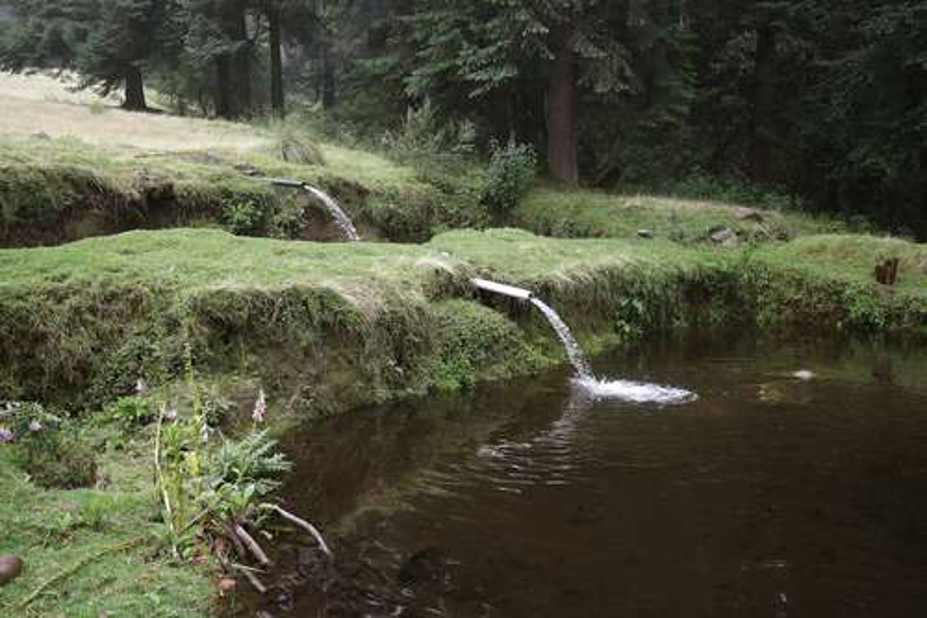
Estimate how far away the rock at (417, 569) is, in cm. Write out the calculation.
Endpoints: (398, 571), (444, 571)
True size ≈ 27.2 cm
Size in pixels = 444 - 398 = 46 px
Focal length ≈ 810 px
Distance from the camera = focal length · true size / size in pixels = 810 · 27.2 / 46 = 479.0 cm
